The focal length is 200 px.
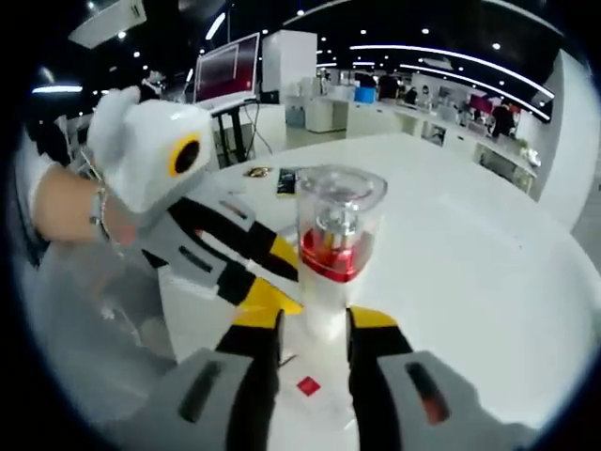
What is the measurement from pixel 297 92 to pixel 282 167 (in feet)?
14.111

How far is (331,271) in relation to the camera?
9.3cm

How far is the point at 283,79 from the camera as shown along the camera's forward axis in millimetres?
3508

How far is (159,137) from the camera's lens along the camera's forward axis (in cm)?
6.9

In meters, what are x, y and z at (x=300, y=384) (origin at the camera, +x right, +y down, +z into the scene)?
(-0.009, 0.141, 0.126)

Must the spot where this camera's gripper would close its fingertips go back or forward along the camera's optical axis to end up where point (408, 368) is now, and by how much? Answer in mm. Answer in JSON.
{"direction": "back", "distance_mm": 82}

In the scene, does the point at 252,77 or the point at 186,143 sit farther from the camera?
the point at 252,77

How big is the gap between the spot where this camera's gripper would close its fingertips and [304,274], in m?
0.035

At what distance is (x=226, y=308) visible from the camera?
20.1 cm

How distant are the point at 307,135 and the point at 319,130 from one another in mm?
306

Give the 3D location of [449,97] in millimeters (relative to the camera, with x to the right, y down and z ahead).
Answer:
(3414, -3062, 3240)

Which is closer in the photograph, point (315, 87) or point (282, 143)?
point (282, 143)

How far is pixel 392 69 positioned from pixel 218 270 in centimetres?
625.1

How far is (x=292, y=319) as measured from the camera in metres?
0.195

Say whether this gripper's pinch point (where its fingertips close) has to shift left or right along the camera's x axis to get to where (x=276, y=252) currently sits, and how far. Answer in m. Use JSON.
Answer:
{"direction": "left", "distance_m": 0.039}

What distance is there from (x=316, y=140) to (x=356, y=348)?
341.7 cm

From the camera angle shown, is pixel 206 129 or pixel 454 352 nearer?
pixel 206 129

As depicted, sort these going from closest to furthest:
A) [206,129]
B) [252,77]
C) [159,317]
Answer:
[206,129]
[159,317]
[252,77]

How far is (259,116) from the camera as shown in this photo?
5.738 ft

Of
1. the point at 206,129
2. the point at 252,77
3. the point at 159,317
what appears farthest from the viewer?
the point at 252,77

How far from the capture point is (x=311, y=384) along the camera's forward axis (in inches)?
4.91

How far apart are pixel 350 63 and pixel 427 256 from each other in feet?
20.570

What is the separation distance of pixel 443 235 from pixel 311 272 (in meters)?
0.309

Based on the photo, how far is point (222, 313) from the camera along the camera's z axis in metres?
0.196

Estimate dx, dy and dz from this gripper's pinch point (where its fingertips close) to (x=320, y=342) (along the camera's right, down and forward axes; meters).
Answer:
(-0.002, 0.069, 0.047)

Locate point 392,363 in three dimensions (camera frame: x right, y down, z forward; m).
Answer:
(0.028, 0.048, 0.049)

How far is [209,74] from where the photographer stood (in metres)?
0.541
